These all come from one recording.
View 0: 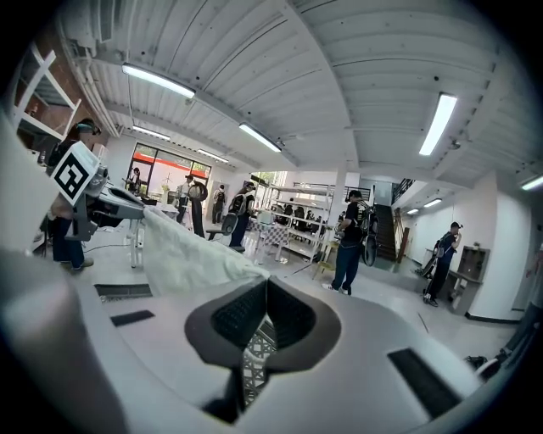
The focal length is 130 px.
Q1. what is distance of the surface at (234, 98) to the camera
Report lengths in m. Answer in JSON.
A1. {"answer_m": 1.83}

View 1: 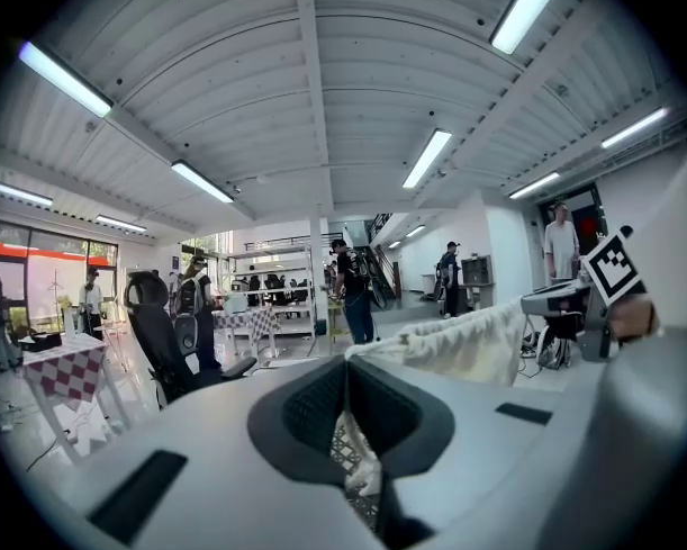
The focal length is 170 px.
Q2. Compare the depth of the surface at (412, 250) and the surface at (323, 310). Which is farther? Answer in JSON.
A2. {"answer": "surface at (412, 250)"}

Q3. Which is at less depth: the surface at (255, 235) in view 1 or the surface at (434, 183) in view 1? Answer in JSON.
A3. {"answer": "surface at (434, 183) in view 1"}

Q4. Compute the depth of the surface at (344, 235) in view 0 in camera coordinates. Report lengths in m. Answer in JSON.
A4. {"answer_m": 1.82}

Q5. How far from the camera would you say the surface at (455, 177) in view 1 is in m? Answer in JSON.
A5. {"answer_m": 2.71}

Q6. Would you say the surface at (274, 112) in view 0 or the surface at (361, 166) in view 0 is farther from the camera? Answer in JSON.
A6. {"answer": "surface at (361, 166) in view 0"}

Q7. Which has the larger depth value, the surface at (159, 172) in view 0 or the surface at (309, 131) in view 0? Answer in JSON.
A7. {"answer": "surface at (159, 172) in view 0"}

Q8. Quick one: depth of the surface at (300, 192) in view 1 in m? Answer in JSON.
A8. {"answer_m": 3.11}

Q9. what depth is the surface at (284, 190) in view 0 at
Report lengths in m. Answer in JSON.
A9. {"answer_m": 4.11}

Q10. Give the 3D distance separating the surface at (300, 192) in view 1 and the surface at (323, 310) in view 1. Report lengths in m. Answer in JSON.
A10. {"answer_m": 2.52}

